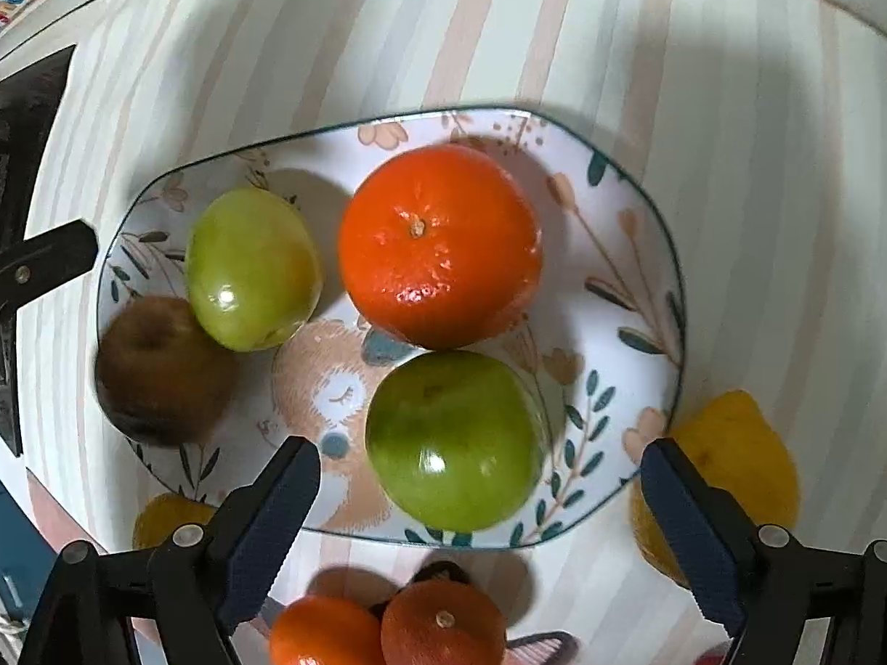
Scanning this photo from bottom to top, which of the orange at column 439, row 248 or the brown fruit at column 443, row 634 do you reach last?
the orange
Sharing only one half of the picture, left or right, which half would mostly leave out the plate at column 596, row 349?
left
